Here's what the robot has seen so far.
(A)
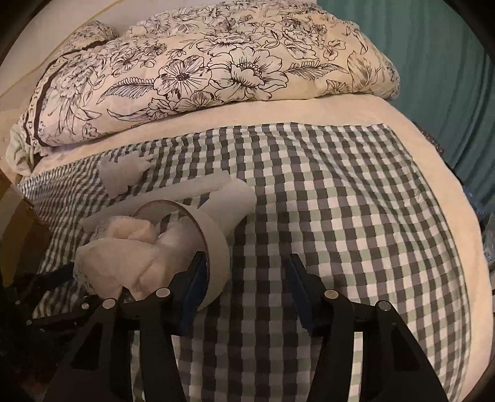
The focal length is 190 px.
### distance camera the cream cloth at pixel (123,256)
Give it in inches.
3.8 in

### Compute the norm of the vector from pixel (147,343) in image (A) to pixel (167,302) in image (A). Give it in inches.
0.9 in

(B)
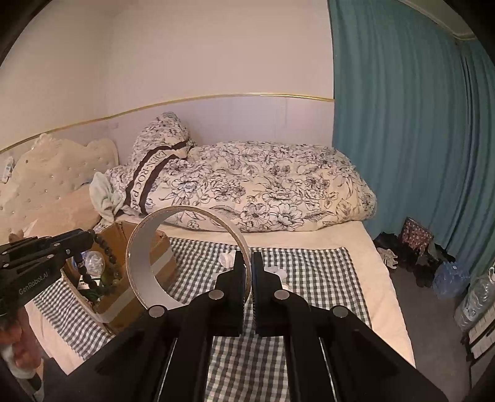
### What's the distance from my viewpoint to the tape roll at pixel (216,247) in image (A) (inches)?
4.5 in

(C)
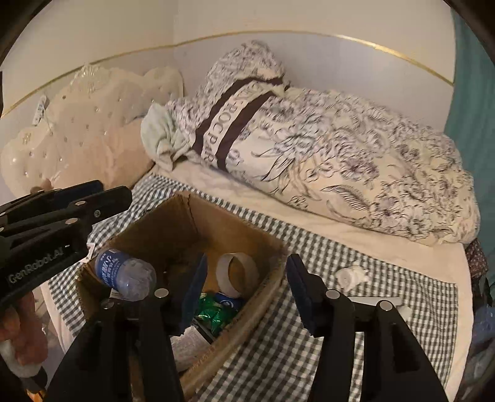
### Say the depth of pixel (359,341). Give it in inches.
9.9 in

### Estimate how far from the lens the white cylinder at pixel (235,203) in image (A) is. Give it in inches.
6.0 in

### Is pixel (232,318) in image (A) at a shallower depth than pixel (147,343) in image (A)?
No

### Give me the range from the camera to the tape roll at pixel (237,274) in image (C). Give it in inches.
14.3 in

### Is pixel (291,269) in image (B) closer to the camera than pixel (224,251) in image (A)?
No

